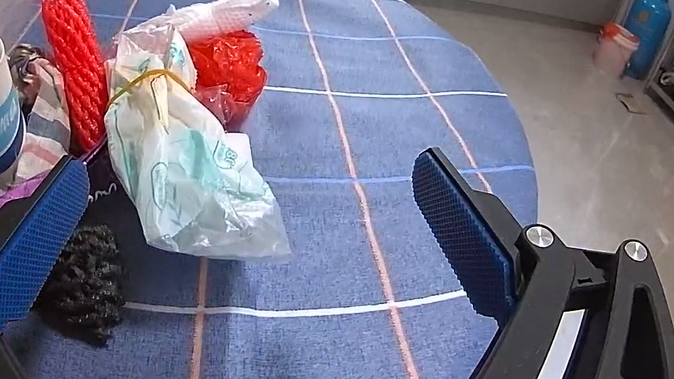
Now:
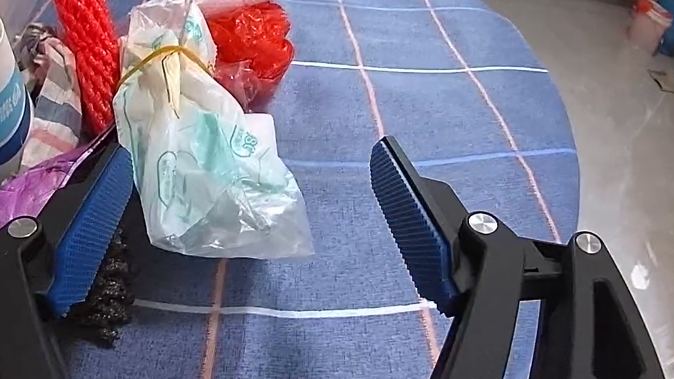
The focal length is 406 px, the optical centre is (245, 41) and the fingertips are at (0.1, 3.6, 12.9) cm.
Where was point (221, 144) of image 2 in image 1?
[207, 156]
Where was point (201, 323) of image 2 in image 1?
[187, 322]
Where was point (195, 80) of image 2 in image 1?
[181, 101]
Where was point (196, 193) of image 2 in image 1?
[186, 198]
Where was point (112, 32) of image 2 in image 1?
[99, 55]
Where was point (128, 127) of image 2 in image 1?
[120, 142]
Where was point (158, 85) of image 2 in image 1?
[148, 104]
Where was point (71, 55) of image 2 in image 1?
[59, 76]
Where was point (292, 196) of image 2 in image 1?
[269, 203]
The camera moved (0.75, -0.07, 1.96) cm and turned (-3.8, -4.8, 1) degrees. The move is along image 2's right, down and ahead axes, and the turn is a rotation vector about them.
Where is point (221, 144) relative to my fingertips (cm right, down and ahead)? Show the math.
In image 1: (207, 156)
Lens distortion: small
Without the rotation = (207, 156) rotated by (3.8, 4.8, -1) degrees = (243, 127)
Shift in x = 243 - 221 = 22 px
Pixels from centre = 243 - 245 = -2 px
Depth = (focal length × move right - pixels from centre × move ahead) / shift = (406 × 0.75 - (-2) × 1.96) / 22 = (304.5 - (-3.92)) / 22 = 308.42 / 22 = 14.0 cm
Right of the camera = (x - centre x) × depth / focal length = (221 - 245) × 14.0 / 406 = -0.8 cm
Down from the camera = (y - centre y) × depth / focal length = (144 - 41) × 14.0 / 406 = 3.6 cm
Offset = (right, down, depth) - fingertips = (-0.8, 3.6, 14.0) - (0.1, 3.6, 12.9) = (-0.9, 0.0, 1.1) cm
Would the fingertips close on that exact spot? maybe
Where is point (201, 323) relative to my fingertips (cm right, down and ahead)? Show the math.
In image 1: (187, 322)
Lens distortion: large, but it mostly cancels out here
Without the rotation = (187, 322) rotated by (3.8, 4.8, -1) degrees = (228, 283)
Shift in y = 283 - 323 = -40 px
Pixels from centre = 283 - 41 = 242 px
Depth = (focal length × move down - pixels from centre × move ahead) / shift = (406 × (-0.07) - 242 × 1.96) / (-40) = (-28.42 - 474.32) / (-40) = -502.74 / (-40) = 12.6 cm
Right of the camera ≈ -1.7 cm
Down from the camera ≈ 10.7 cm
Offset = (right, down, depth) - fingertips = (-1.7, 10.7, 12.6) - (0.1, 3.6, 12.9) = (-1.8, 7.1, -0.3) cm
Would the fingertips close on that exact spot? no
